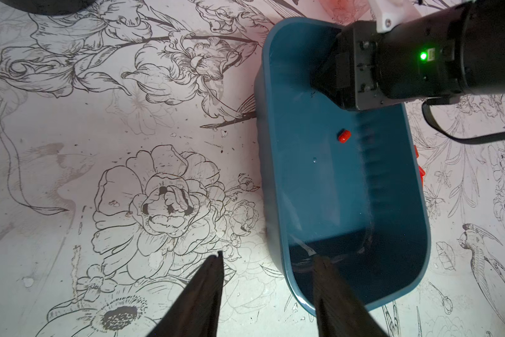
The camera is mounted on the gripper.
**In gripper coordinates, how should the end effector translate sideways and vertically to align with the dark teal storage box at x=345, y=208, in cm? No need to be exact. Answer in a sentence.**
You'd move 9 cm to the right and 9 cm down.

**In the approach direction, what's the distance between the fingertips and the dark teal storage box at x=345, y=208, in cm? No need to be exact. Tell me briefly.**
Around 13 cm to go.

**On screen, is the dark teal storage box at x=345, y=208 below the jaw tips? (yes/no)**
No.

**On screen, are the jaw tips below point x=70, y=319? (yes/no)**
No.

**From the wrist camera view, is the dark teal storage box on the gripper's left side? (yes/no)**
No.

